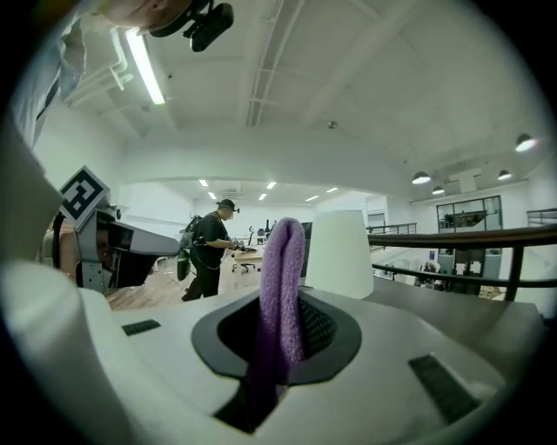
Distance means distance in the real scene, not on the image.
What's the length of the vector from the spot at pixel (x=276, y=197) to the spot at pixel (x=397, y=195)?
5.29 meters.
What's the length of the vector from the spot at pixel (x=180, y=175) to the spot at pixel (x=210, y=202)?
3.81 meters.
What's the length of the vector from the spot at pixel (x=379, y=296) to the spot at pixel (x=249, y=109)?
3.24 meters.
What is the range offset of the spot at pixel (x=397, y=195) behind the spot at pixel (x=249, y=109)?
2.15 meters.
